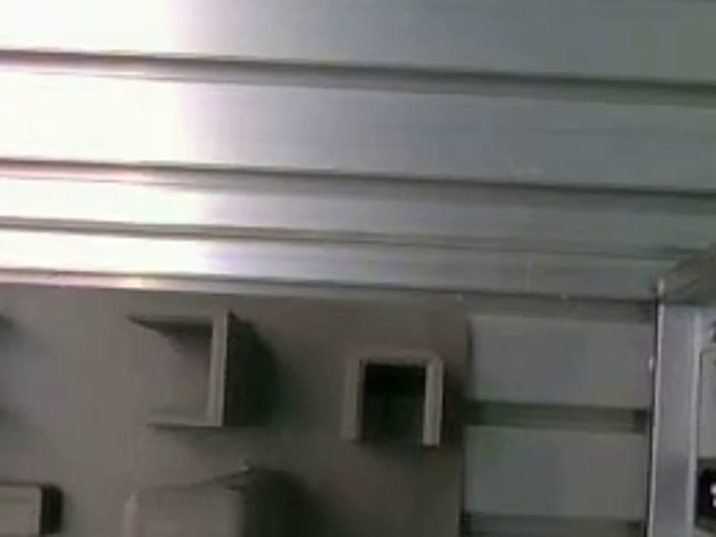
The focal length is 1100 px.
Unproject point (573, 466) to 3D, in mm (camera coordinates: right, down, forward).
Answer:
(77, 71, 383)

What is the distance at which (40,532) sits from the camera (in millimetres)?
374

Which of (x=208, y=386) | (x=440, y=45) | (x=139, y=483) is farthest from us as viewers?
(x=440, y=45)

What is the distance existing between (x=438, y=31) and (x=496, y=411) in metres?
0.14

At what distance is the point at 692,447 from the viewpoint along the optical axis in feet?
1.21

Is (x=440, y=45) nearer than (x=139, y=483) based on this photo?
No

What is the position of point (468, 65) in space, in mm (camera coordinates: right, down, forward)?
(41, -73, 407)

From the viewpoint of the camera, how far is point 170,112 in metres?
0.41

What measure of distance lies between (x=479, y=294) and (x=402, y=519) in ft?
0.28

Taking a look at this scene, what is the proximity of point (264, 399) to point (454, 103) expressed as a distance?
0.417 feet

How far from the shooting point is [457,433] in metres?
0.38

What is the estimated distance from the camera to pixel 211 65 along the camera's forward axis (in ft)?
1.35

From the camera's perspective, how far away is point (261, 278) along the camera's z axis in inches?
15.70

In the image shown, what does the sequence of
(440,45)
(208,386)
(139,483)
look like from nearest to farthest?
(208,386) < (139,483) < (440,45)

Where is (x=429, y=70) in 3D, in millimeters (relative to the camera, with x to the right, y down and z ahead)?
(27, -71, 407)

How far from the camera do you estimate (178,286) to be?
0.40 meters

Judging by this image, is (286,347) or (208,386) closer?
(208,386)

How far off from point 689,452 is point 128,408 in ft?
0.65

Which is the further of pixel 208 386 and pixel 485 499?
pixel 485 499

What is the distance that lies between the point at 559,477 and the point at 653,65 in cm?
15.4

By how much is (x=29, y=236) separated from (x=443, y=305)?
0.499 ft

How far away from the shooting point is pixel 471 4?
410mm

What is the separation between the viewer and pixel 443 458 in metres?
0.38
